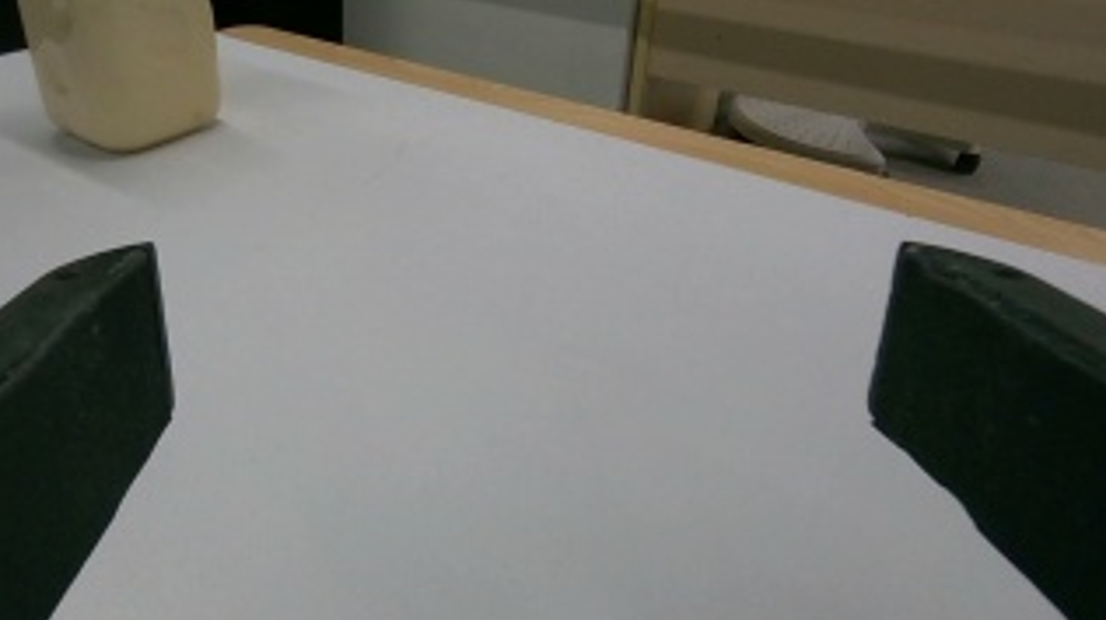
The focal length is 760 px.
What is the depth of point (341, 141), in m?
0.447
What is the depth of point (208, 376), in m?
0.261
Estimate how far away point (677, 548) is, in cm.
20.4
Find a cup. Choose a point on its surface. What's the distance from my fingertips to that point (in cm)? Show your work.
Where the fingertips would meet: pixel (513, 282), depth ≈ 11.2 cm
Cup: pixel (113, 33), depth ≈ 38.9 cm
Forward = object depth - fingertip depth = 38.9 - 11.2 = 27.7 cm
Right of the fingertips ≈ -18.3 cm
Down from the fingertips ≈ -10.7 cm
Straight-line distance = sqrt(forward^2 + right^2 + down^2) = sqrt(27.7^2 + (-18.3)^2 + (-10.7)^2) = 34.9 cm
